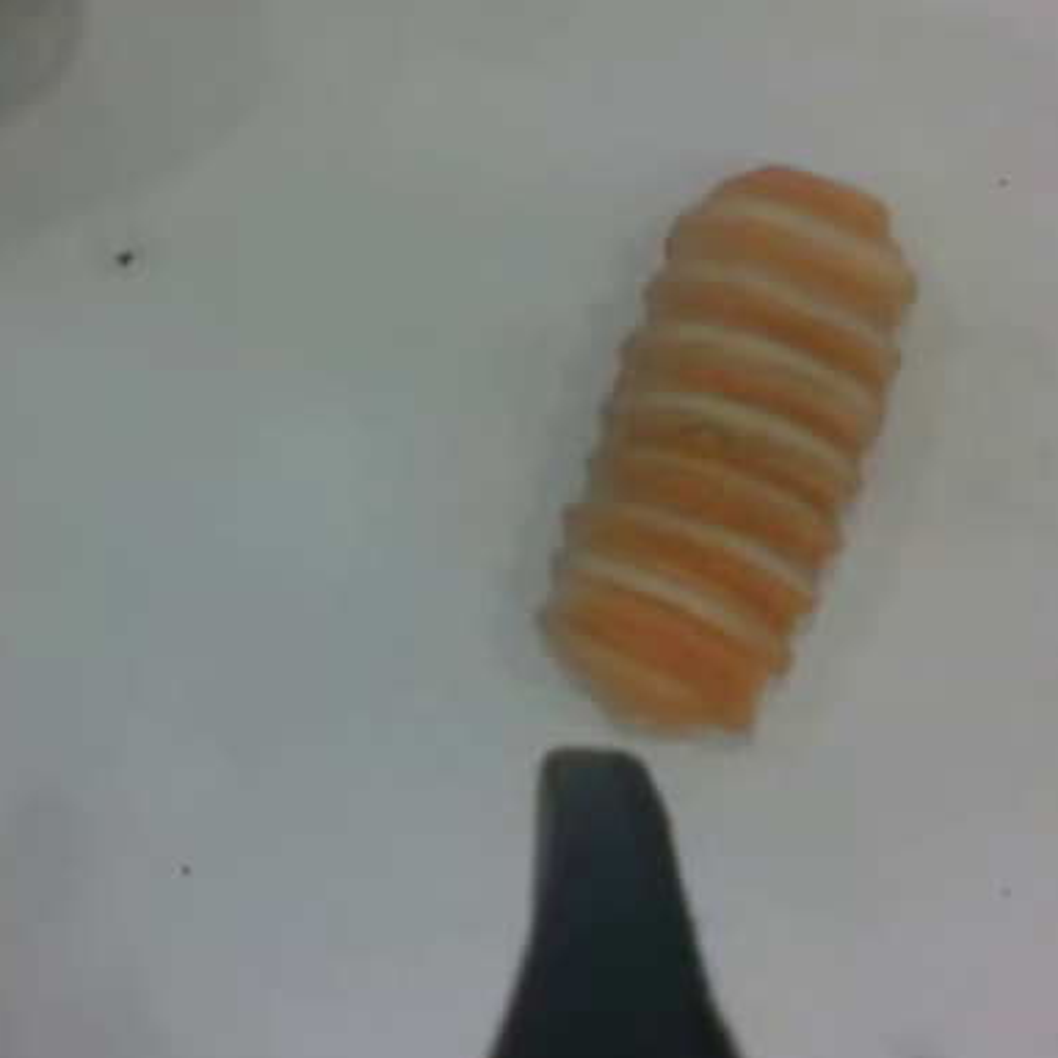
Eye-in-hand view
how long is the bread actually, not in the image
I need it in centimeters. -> 14.5 centimetres.
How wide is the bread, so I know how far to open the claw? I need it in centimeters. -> 6.0 centimetres.
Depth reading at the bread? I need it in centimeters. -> 39.7 centimetres.
